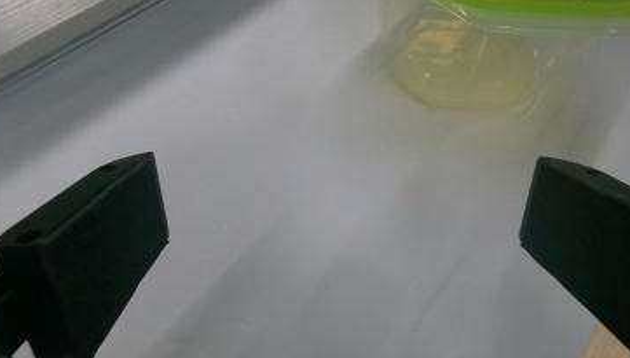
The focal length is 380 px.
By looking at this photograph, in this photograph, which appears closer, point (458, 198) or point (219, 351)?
point (219, 351)

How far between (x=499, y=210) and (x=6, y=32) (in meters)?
0.221

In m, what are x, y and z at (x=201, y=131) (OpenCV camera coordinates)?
(-0.048, -0.020, 0.159)

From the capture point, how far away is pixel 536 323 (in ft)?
0.396

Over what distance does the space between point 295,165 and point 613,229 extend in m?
0.105

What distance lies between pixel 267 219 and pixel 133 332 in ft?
0.183

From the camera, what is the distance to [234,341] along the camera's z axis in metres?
0.118

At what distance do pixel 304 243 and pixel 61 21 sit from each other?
0.492 feet

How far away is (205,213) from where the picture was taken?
0.459 ft

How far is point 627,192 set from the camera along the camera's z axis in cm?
6.8

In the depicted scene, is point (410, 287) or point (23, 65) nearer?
point (410, 287)

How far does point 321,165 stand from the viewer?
151 millimetres

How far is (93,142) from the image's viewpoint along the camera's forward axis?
0.511 ft

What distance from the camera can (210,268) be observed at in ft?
0.425

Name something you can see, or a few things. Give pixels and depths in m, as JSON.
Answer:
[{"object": "container", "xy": [487, 48], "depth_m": 0.187}]

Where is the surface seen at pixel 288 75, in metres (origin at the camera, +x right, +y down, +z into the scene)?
(-0.012, -0.048, 0.176)

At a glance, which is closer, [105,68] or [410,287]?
[410,287]

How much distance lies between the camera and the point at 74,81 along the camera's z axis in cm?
17.3
